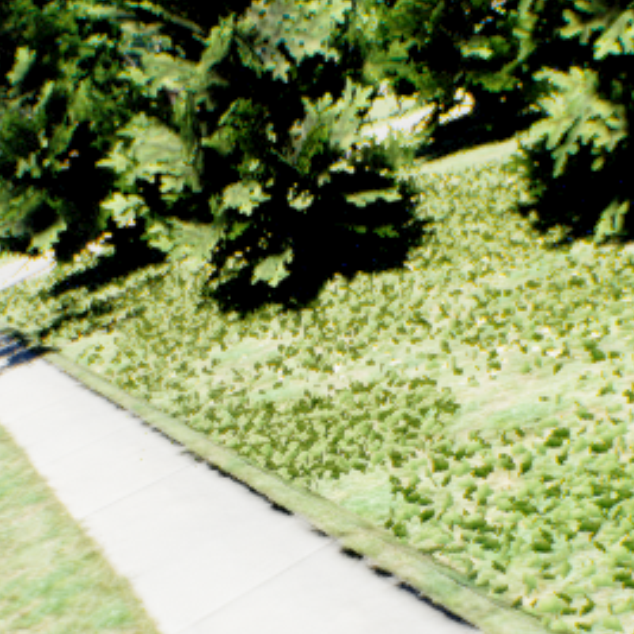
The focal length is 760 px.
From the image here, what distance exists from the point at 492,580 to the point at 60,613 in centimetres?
276

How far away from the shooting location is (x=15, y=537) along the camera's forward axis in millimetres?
5973

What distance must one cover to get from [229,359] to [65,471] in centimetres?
292

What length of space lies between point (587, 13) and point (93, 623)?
7228 millimetres

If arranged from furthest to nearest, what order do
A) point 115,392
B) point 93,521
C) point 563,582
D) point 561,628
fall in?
point 115,392
point 93,521
point 563,582
point 561,628

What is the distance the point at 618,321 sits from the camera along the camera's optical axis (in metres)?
6.89

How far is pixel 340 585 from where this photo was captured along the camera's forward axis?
4.07 meters

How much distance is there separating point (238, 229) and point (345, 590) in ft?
21.4

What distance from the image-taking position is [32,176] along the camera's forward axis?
60.5 feet

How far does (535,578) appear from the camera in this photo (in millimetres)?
3818

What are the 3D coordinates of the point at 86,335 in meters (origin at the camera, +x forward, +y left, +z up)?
(13.74, 4.11, -0.44)

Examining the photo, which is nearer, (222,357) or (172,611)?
(172,611)

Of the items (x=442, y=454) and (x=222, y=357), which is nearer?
(x=442, y=454)

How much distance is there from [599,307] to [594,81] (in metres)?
2.30

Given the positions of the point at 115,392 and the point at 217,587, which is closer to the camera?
the point at 217,587

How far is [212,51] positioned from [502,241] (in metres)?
4.45

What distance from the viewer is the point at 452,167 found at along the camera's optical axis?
19.5 m

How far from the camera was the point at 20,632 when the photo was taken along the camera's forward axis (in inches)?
178

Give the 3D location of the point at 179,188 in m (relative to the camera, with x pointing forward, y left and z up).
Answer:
(10.13, 1.74, 1.49)

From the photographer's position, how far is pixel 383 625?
143 inches

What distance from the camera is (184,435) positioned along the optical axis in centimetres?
713

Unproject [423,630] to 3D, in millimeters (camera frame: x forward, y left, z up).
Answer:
(3510, -531, -1545)

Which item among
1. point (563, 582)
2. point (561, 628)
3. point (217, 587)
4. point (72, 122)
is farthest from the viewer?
point (72, 122)
